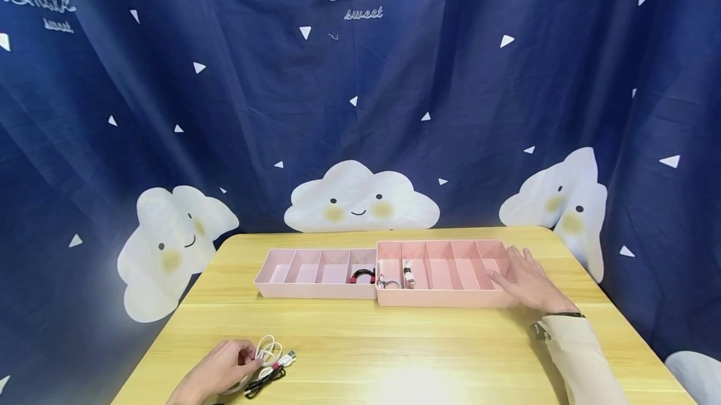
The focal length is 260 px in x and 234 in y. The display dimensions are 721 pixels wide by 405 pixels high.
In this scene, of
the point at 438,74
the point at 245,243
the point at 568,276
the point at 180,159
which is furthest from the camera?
the point at 245,243

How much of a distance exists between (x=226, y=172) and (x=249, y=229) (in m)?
0.232

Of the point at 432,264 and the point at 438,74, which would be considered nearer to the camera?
the point at 438,74

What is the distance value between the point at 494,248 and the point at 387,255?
26.8 centimetres

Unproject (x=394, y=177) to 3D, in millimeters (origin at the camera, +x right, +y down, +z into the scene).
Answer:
(85, -77, 727)

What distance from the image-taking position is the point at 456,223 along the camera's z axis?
807 millimetres

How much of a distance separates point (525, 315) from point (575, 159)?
447 mm

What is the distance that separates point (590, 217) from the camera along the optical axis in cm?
61.5

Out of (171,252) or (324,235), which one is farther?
(324,235)

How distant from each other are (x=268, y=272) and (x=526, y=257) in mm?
637

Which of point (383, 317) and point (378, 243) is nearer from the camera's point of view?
point (383, 317)

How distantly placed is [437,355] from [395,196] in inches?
16.90

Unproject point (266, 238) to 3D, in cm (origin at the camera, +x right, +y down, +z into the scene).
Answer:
(-30.3, 12.7, 82.9)

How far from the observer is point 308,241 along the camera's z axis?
2.552 ft

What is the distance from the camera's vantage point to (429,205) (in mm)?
764

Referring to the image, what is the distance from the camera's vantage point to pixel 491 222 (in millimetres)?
785

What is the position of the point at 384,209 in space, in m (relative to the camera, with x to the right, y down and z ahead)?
(0.062, 0.024, 0.782)

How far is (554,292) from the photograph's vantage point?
0.481 metres

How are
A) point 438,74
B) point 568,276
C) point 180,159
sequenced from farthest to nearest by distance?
point 180,159, point 568,276, point 438,74

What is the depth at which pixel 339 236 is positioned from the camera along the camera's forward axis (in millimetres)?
809

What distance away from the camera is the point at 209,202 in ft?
2.683

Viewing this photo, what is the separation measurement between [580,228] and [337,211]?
0.628 metres

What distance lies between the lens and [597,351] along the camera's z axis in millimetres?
403
